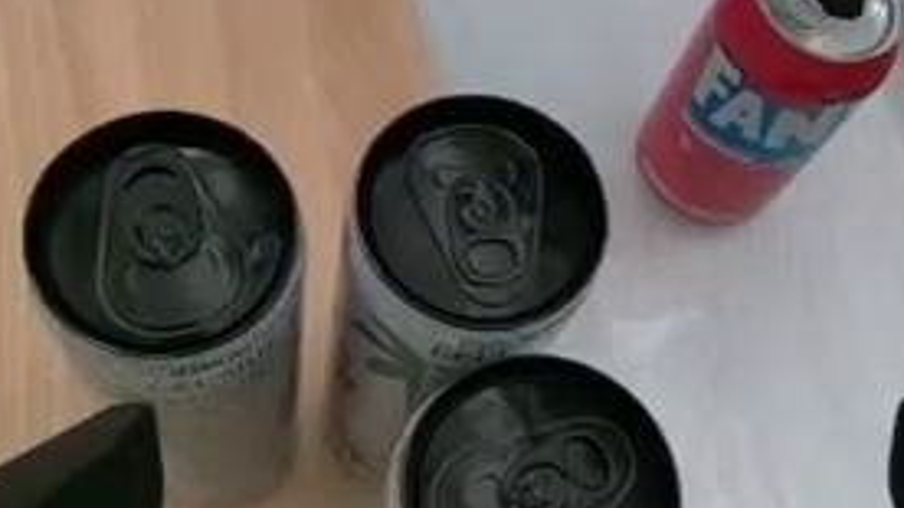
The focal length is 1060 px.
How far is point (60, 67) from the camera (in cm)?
40.0
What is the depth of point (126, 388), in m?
0.22
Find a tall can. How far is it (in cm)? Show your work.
Location: (781, 67)
Endpoints: (705, 16), (829, 133)
Apparent size = sqrt((829 - 705)^2 + (133 - 16)^2) = 170 px
Physical size: about 6.1 cm
Depth = focal length * physical size / apparent size = 1060 * 6.1 / 170 = 38.0 cm
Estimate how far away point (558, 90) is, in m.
0.48
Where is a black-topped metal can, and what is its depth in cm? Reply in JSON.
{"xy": [535, 499], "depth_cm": 20.2}
